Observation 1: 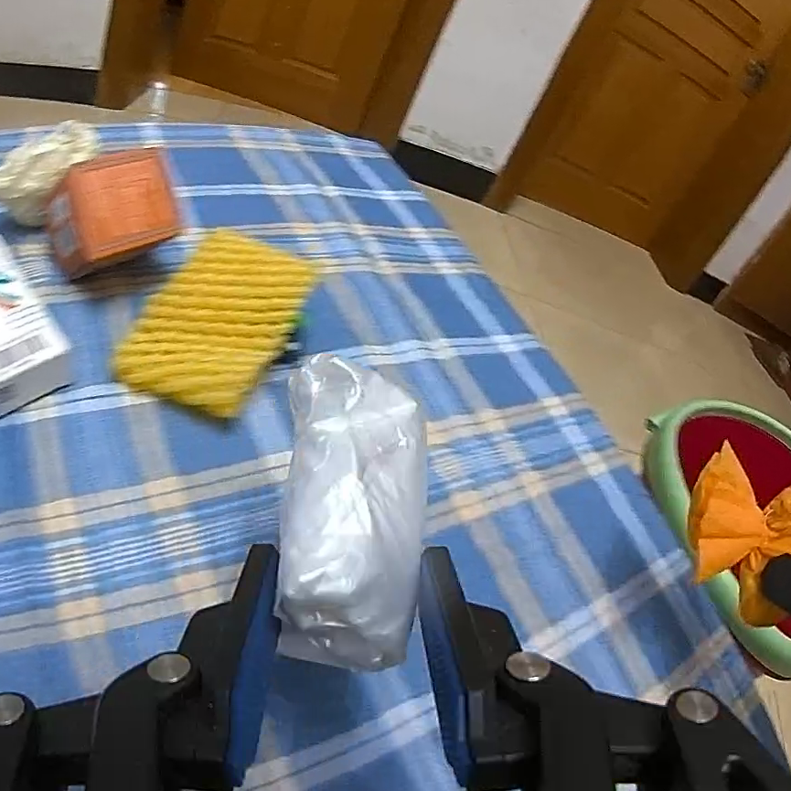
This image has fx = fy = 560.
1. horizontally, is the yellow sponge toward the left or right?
left
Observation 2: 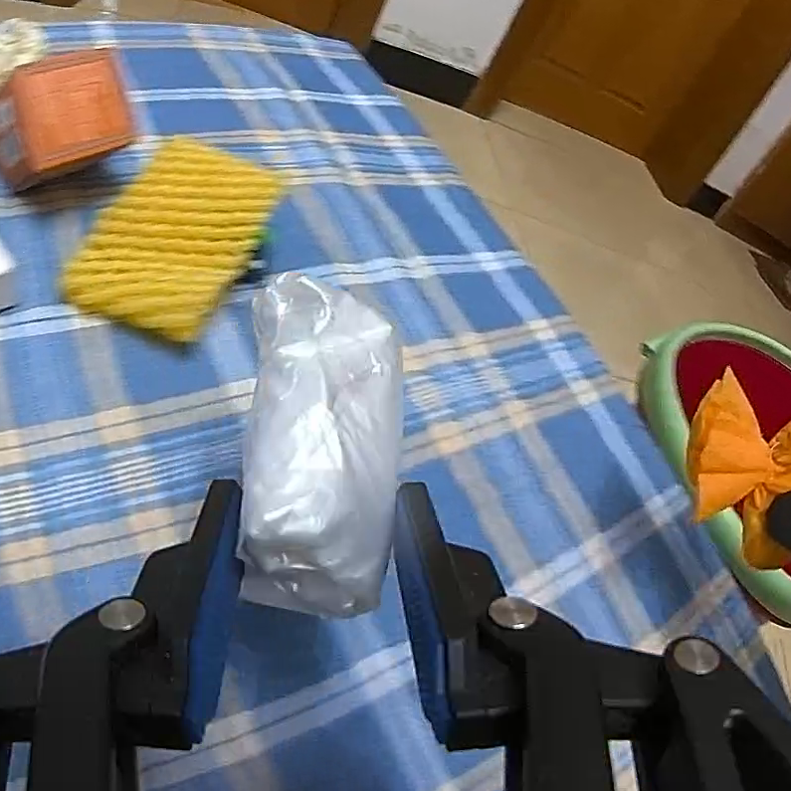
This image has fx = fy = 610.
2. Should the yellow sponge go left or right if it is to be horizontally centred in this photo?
right
